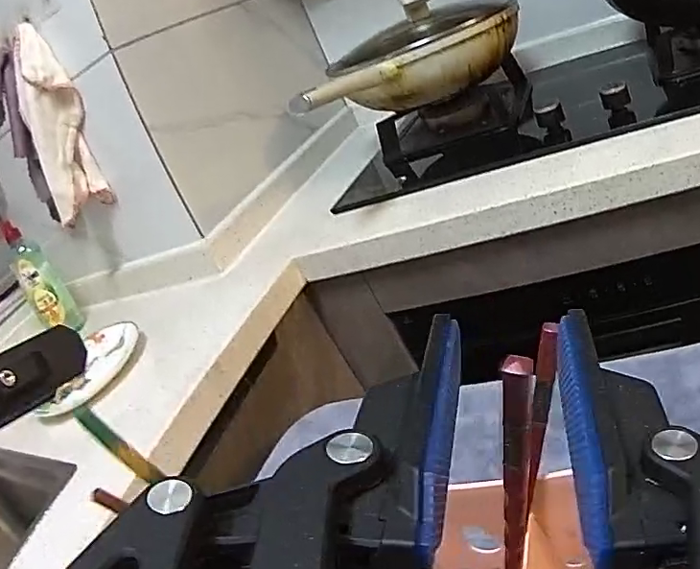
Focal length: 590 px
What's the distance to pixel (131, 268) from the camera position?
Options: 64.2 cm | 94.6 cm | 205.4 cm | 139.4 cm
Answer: 94.6 cm
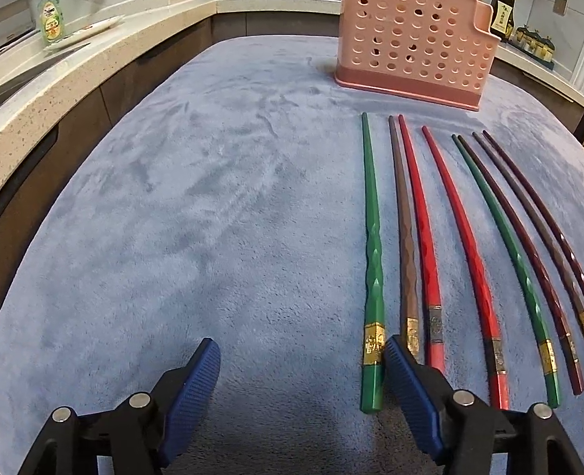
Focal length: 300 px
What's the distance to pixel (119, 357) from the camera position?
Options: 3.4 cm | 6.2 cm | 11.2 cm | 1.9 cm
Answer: 11.2 cm
